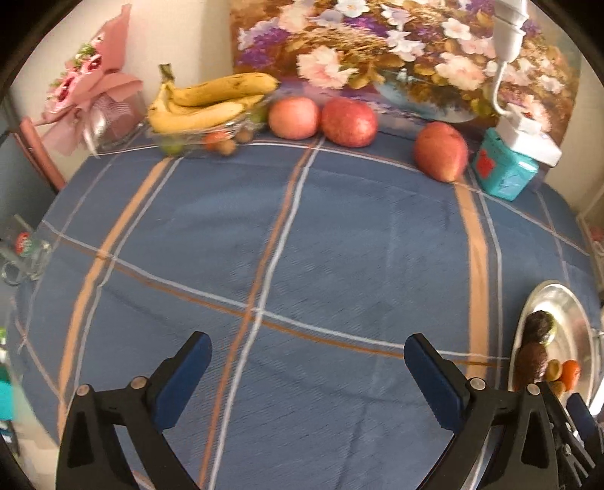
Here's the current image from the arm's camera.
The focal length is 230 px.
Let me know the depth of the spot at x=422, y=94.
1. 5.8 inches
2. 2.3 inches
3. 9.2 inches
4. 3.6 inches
3.
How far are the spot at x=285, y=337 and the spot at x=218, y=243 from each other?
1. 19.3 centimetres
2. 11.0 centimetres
2.
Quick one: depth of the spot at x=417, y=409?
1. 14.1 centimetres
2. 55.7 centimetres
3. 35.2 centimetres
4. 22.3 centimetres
1.
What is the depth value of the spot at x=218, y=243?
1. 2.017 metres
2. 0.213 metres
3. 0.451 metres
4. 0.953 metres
2.
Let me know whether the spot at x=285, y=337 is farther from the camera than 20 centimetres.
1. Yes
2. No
2.
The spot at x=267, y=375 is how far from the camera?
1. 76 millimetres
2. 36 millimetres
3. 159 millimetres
3.
